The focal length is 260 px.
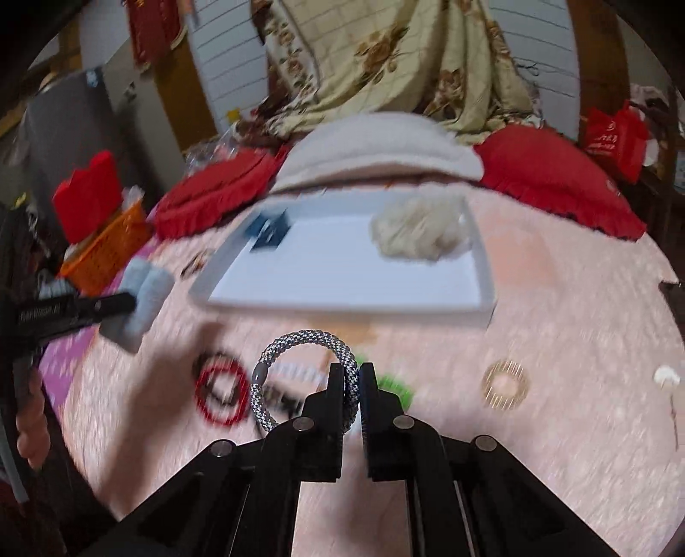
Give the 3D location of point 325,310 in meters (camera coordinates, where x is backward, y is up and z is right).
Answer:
(-0.234, -0.005, -0.018)

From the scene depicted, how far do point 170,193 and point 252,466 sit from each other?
27.37 inches

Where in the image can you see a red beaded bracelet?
(221, 396)

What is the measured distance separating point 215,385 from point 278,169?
422 millimetres

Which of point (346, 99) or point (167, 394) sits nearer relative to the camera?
point (167, 394)

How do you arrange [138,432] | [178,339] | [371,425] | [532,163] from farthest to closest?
[532,163], [178,339], [138,432], [371,425]

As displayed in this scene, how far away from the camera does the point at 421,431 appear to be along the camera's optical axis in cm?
7.4

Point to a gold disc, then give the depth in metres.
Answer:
(505,384), 0.175 metres

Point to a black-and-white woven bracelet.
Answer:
(299, 339)

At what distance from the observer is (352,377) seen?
11.9 cm

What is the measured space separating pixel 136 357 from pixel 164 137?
161.5 cm

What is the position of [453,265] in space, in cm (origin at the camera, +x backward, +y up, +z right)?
(-27.5, 4.3, 12.0)

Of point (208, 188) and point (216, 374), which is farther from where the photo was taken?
point (208, 188)

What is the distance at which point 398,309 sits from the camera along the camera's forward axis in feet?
0.70

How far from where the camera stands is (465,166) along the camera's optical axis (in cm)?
36.5

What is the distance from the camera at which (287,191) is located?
0.49 metres

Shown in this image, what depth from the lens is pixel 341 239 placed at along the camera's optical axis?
34.4cm

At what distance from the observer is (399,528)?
0.12 m

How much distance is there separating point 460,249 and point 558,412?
21.2cm

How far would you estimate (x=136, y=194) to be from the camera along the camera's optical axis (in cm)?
51.2
